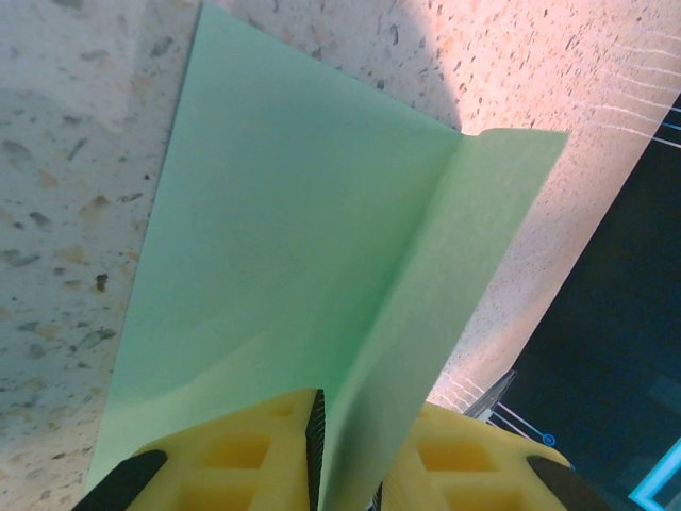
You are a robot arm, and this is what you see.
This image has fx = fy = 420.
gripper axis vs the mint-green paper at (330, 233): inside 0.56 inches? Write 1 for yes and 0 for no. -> 0
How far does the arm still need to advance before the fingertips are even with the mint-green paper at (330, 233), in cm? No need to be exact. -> 3 centimetres.
